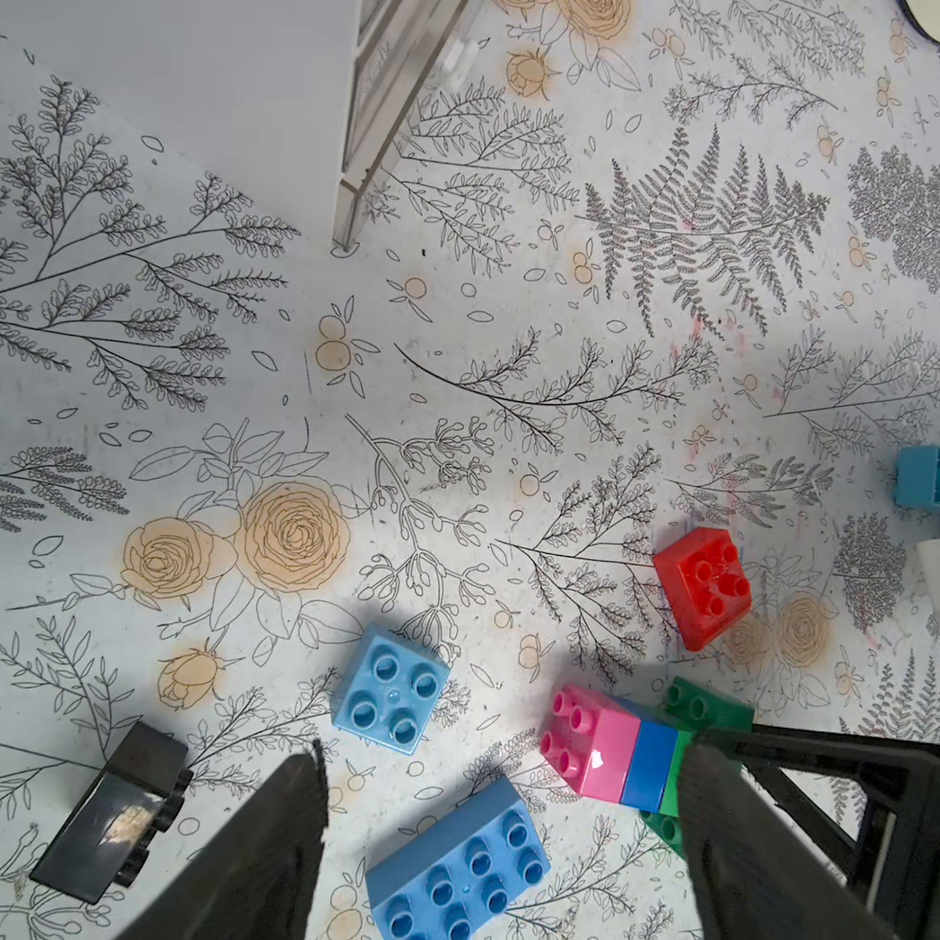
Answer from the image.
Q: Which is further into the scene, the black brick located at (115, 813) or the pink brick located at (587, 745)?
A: The pink brick.
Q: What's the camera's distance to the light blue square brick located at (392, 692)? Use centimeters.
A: About 18.9 cm.
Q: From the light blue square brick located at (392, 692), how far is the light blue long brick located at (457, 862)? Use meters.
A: About 0.067 m.
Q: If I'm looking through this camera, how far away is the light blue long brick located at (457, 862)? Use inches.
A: About 7.8 in.
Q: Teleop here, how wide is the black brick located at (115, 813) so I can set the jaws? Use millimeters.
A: About 22 mm.
